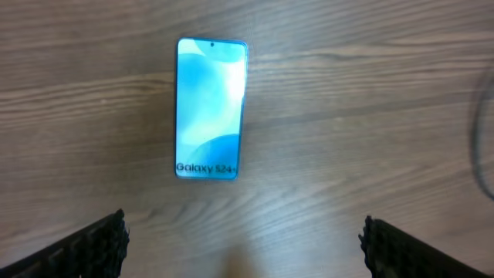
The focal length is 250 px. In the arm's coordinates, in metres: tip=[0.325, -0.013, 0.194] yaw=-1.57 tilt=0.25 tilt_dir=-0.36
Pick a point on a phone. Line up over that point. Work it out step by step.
Phone: pixel (211, 59)
Where the gripper would land: (231, 130)
Gap right in the picture ≈ -0.021 m
Gap up in the picture ≈ 0.078 m
Picture right, in the arm's axes = (cos(yaw), sin(yaw)) = (cos(-1.57), sin(-1.57)) = (0.001, -1.000)
Picture up, in the arm's axes = (-sin(yaw), cos(yaw)) = (1.000, 0.001)
Move = gap right * picture right + gap up * picture up = -0.021 * (0.001, -1.000) + 0.078 * (1.000, 0.001) = (0.078, 0.021) m
Goal = tip + move = (0.325, -0.013) + (0.078, 0.021) = (0.403, 0.008) m
Distance to move = sqrt(0.078^2 + 0.021^2) = 0.081 m
Lined up before the move (within 0.02 m)? 0.081 >= 0.02, so no
